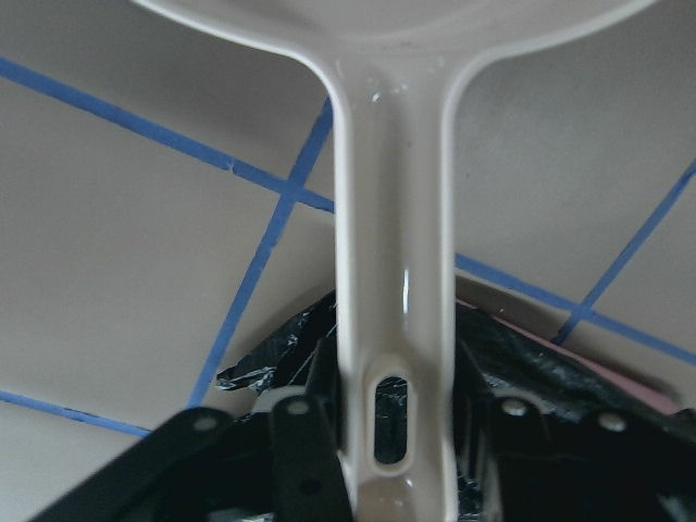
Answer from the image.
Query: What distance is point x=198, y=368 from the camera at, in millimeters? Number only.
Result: 350
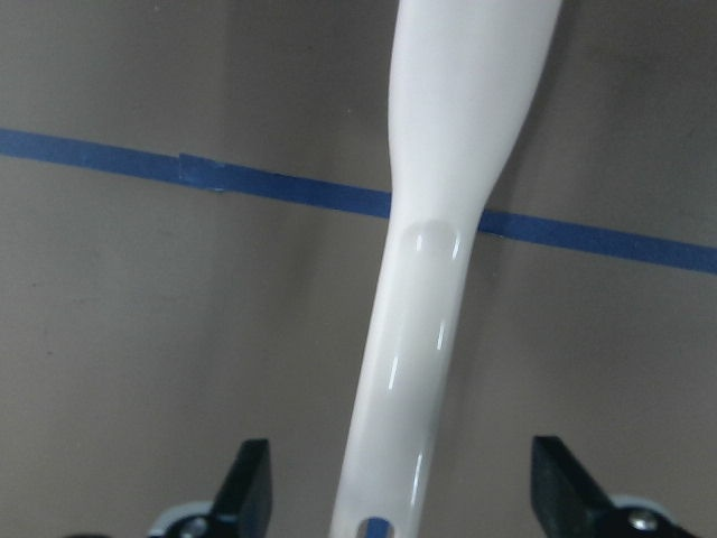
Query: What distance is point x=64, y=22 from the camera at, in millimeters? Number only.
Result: 173
